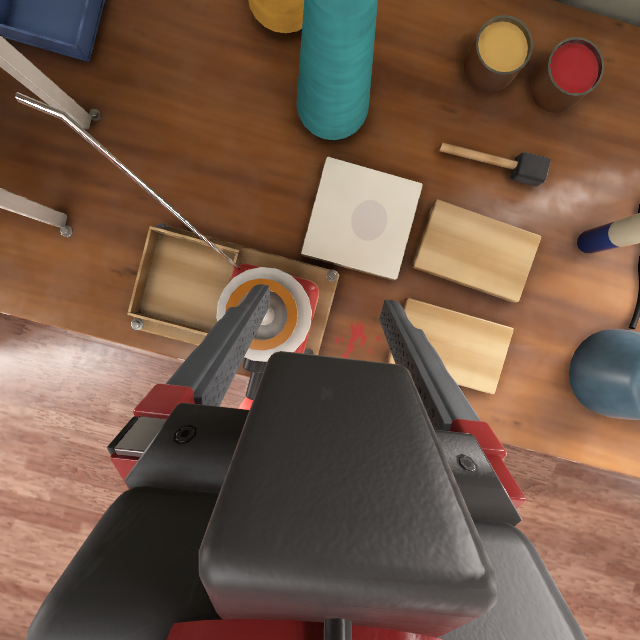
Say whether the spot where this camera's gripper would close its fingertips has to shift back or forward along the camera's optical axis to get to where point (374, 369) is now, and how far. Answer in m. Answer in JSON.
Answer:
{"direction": "back", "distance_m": 0.120}

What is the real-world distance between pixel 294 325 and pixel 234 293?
67mm

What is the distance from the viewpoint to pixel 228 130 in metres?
0.328

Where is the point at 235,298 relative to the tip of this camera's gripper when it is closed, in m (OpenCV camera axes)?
(-0.088, -0.009, 0.063)

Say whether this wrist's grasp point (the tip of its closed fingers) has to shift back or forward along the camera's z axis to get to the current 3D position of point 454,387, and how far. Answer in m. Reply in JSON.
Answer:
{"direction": "back", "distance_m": 0.075}

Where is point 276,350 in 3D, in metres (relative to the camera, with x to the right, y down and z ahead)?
(-0.046, 0.032, 0.245)

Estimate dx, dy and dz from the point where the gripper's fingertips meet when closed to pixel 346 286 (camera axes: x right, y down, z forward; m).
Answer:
(0.034, -0.036, 0.168)

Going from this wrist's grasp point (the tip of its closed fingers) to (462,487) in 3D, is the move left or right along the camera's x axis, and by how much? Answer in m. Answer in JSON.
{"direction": "right", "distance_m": 0.027}

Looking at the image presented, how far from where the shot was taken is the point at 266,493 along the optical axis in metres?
0.027

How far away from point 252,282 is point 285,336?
0.206ft

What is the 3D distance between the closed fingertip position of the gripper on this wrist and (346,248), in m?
0.181

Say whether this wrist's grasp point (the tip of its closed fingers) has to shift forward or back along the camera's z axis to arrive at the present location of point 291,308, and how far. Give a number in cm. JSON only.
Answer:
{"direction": "forward", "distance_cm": 6.4}

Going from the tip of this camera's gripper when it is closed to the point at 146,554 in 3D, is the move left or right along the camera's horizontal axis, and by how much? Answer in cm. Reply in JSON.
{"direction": "left", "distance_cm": 3.2}

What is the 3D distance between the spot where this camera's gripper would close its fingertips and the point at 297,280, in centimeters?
9.6

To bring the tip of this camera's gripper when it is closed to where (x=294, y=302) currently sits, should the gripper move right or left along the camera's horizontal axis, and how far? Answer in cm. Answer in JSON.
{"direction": "left", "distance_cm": 3.0}

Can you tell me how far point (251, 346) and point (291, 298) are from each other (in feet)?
0.205

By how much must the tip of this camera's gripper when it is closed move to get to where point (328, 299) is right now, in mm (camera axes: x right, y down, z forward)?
(7, -16, 154)

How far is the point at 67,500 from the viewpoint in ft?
3.920

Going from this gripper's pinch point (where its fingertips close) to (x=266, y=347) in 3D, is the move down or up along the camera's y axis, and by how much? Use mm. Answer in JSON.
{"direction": "down", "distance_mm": 40}

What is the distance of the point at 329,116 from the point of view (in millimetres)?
288
